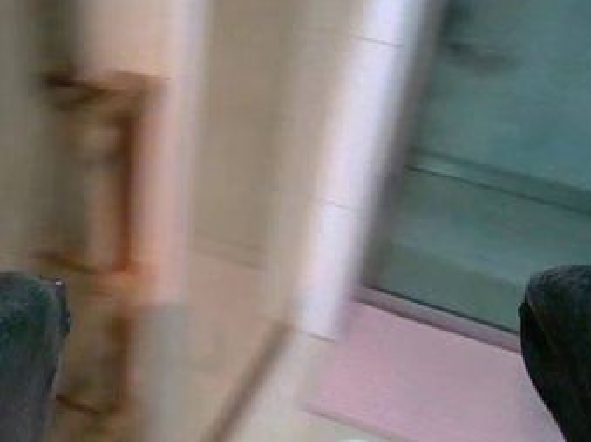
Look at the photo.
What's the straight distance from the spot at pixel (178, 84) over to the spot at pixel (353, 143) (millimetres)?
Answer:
528
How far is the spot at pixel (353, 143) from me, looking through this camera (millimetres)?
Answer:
1070
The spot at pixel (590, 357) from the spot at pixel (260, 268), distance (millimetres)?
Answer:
935
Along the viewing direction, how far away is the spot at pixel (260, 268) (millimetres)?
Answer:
1012
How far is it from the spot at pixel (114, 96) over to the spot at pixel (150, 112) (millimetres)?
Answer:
34
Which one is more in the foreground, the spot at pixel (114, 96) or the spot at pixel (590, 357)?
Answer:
spot at pixel (590, 357)
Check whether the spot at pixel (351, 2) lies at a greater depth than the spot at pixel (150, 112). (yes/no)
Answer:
yes
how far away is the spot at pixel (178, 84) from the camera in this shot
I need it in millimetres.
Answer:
573
